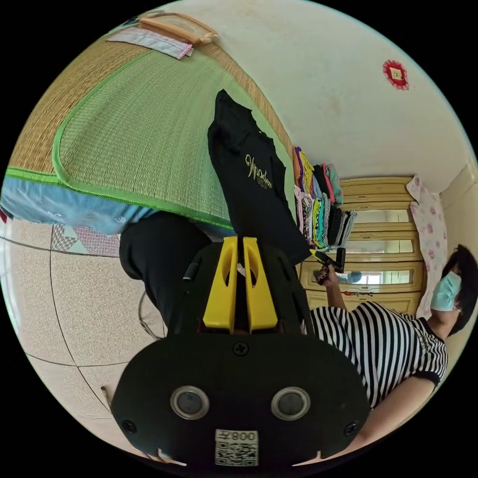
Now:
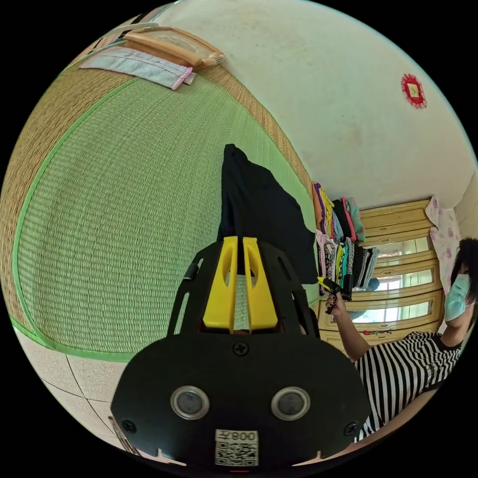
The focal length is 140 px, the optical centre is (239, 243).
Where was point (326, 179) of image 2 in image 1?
[306, 145]
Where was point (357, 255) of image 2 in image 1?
[335, 215]
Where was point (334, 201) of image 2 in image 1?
[314, 166]
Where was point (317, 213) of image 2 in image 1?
[296, 171]
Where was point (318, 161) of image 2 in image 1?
[299, 126]
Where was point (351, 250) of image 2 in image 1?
[327, 204]
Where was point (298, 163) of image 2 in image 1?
[278, 126]
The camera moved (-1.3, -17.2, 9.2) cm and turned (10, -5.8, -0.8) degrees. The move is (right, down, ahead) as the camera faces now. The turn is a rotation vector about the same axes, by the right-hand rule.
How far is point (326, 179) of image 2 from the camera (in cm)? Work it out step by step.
Match in image 1: (306, 145)
Lens distortion: too large to triangulate
Estimated depth ≈ 104.9 cm
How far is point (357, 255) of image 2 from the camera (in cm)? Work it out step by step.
Match in image 1: (335, 215)
Lens distortion: too large to triangulate
Estimated depth ≈ 103.0 cm
